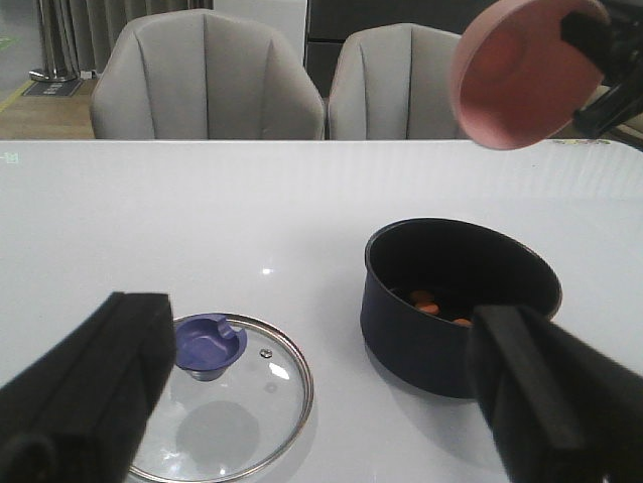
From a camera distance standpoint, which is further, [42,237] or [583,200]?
[583,200]

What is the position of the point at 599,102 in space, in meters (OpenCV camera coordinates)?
(0.197, -0.099, 0.349)

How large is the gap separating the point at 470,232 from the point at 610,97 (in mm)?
194

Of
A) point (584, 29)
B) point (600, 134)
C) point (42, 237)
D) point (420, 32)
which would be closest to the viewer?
point (600, 134)

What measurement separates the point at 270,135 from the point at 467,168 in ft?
1.56

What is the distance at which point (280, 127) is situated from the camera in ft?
3.69

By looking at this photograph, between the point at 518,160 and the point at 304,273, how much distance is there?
0.56 meters

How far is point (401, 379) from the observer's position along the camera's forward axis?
44.3 centimetres

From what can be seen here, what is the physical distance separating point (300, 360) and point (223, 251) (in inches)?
7.94

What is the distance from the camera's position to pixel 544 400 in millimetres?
79

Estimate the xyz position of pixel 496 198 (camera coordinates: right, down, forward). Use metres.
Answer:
(0.276, -0.069, 0.779)

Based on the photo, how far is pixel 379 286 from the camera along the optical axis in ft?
1.35

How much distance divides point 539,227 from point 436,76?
0.64 meters

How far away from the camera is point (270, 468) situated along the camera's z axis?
1.204 feet

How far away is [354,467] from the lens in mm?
372

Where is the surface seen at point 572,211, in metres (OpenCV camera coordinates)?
(0.386, -0.047, 0.763)

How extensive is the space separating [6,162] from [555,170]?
35.78 inches

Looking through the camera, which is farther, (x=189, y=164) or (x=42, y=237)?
(x=189, y=164)

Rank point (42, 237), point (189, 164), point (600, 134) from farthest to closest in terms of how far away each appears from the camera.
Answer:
1. point (189, 164)
2. point (42, 237)
3. point (600, 134)

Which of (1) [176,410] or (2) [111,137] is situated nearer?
(1) [176,410]

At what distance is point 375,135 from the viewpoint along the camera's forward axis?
122.2cm

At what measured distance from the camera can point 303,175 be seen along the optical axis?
79.5 cm

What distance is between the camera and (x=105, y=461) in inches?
2.99
